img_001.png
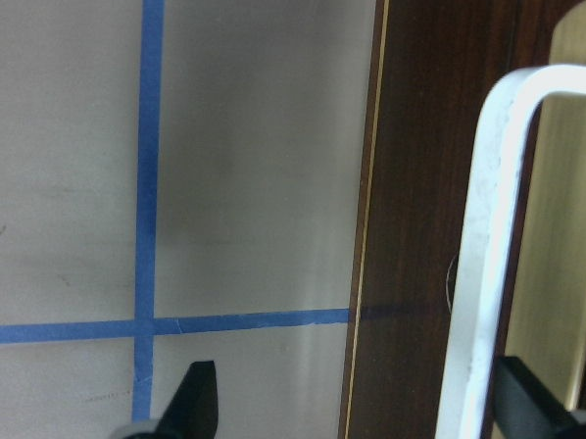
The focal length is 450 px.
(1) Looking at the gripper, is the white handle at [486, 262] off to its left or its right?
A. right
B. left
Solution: A.
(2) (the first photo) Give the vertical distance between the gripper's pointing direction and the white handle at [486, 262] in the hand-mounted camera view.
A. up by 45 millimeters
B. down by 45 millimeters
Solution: A.
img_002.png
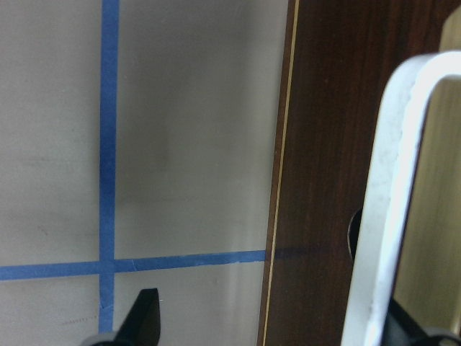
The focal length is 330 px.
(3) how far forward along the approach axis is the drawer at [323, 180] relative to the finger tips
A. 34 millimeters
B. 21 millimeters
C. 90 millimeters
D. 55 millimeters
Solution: D.
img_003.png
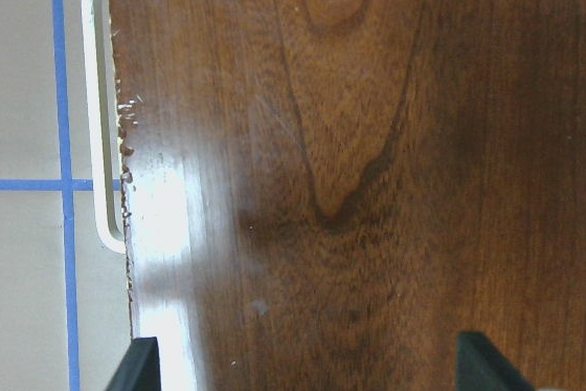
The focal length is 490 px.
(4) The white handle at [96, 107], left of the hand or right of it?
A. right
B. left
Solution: B.
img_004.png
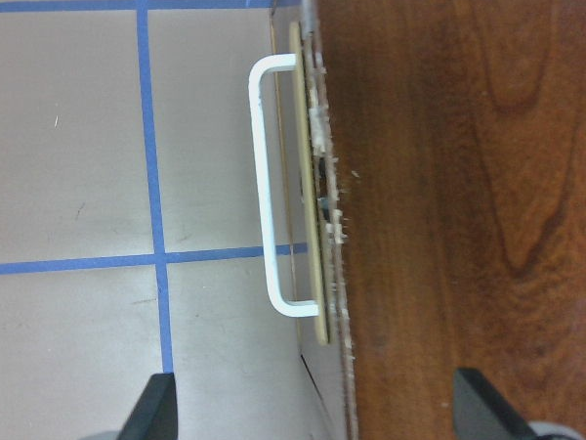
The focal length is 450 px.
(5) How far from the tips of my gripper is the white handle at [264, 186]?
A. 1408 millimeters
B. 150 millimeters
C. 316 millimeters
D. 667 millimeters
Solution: B.
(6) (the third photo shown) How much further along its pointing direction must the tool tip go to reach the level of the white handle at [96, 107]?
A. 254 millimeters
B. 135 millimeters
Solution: B.
